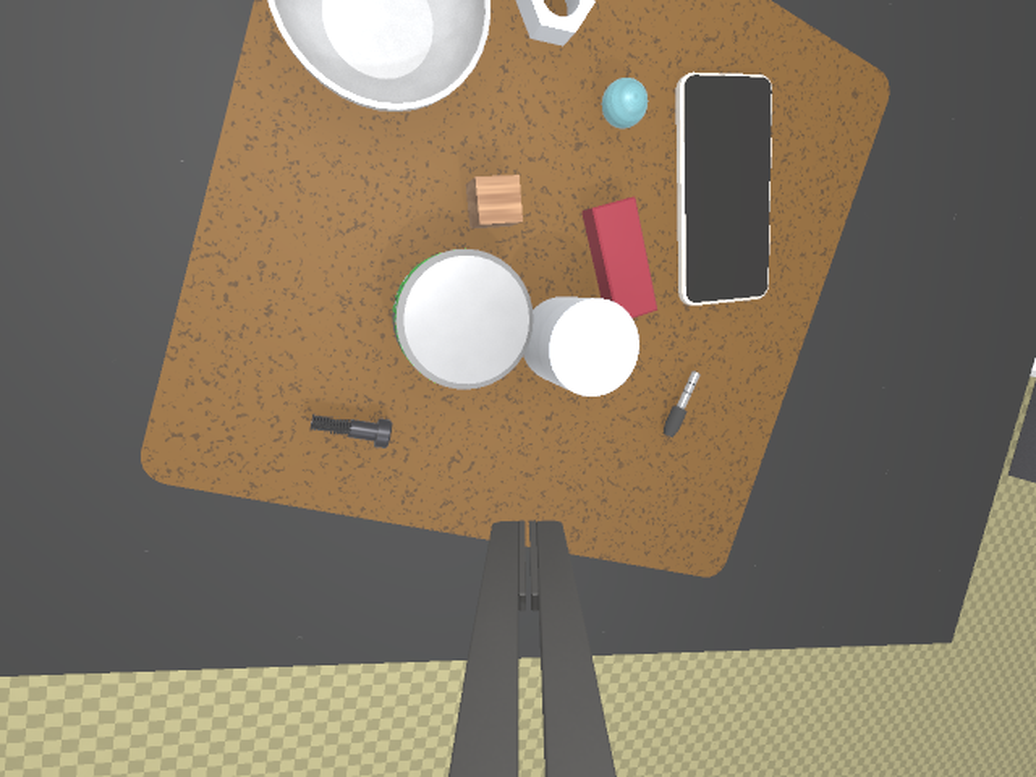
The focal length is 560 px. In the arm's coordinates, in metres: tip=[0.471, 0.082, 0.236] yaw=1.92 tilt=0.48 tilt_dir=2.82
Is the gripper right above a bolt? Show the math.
Bolt: at (355, 429)
Going straight down, the gripper lands at: (407, 370)
Offset right in the image: about -0.035 m
Offset up in the image: about -0.032 m
Image right, in the arm's axes = (cos(yaw), sin(yaw)) = (cos(1.92), sin(1.92)) = (-0.342, 0.940)
Image up, in the arm's axes = (-sin(yaw), cos(yaw)) = (-0.940, -0.342)
Move = offset right * image right + offset up * image up = -0.035 * (-0.342, 0.940) + (-0.032) * (-0.940, -0.342) = (0.042, -0.022) m
New position = tip + move = (0.471, 0.082) + (0.042, -0.022) = (0.513, 0.060) m
Length of the move = sqrt(0.042^2 + (-0.022)^2) = 0.047 m
Lined up (within 0.02 m)? 0.047 >= 0.02, so no
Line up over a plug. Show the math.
Plug: at (680, 410)
Going straight down, the gripper lands at: (407, 370)
Offset right in the image: about 0.201 m
Offset up in the image: about -0.042 m
Image right, in the arm's axes = (cos(yaw), sin(yaw)) = (cos(1.92), sin(1.92)) = (-0.342, 0.940)
Image up, in the arm's axes = (-sin(yaw), cos(yaw)) = (-0.940, -0.342)
Move = offset right * image right + offset up * image up = 0.201 * (-0.342, 0.940) + (-0.042) * (-0.940, -0.342) = (-0.029, 0.203) m
New position = tip + move = (0.471, 0.082) + (-0.029, 0.203) = (0.442, 0.285) m
Length of the move = sqrt((-0.029)^2 + 0.203^2) = 0.205 m
Lined up to begin with (within 0.02 m)? 0.205 >= 0.02, so no
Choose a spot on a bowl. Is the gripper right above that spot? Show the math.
Bowl: at (386, 46)
Going straight down, the gripper lands at: (407, 370)
Offset right in the image: about -0.001 m
Offset up in the image: about 0.192 m
Image right, in the arm's axes = (cos(yaw), sin(yaw)) = (cos(1.92), sin(1.92)) = (-0.342, 0.940)
Image up, in the arm's axes = (-sin(yaw), cos(yaw)) = (-0.940, -0.342)
Move = offset right * image right + offset up * image up = -0.001 * (-0.342, 0.940) + 0.192 * (-0.940, -0.342) = (-0.180, -0.067) m
New position = tip + move = (0.471, 0.082) + (-0.180, -0.067) = (0.291, 0.015) m
Length of the move = sqrt((-0.180)^2 + (-0.067)^2) = 0.192 m
Lined up (within 0.02 m)? 0.192 >= 0.02, so no
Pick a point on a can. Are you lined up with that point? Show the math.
Can: at (463, 318)
Going straight down, the gripper lands at: (407, 370)
Offset right in the image: about 0.032 m
Offset up in the image: about 0.035 m
Image right, in the arm's axes = (cos(yaw), sin(yaw)) = (cos(1.92), sin(1.92)) = (-0.342, 0.940)
Image up, in the arm's axes = (-sin(yaw), cos(yaw)) = (-0.940, -0.342)
Move = offset right * image right + offset up * image up = 0.032 * (-0.342, 0.940) + 0.035 * (-0.940, -0.342) = (-0.044, 0.018) m
New position = tip + move = (0.471, 0.082) + (-0.044, 0.018) = (0.427, 0.100) m
Length of the move = sqrt((-0.044)^2 + 0.018^2) = 0.048 m
Lined up (within 0.02 m)? 0.048 >= 0.02, so no
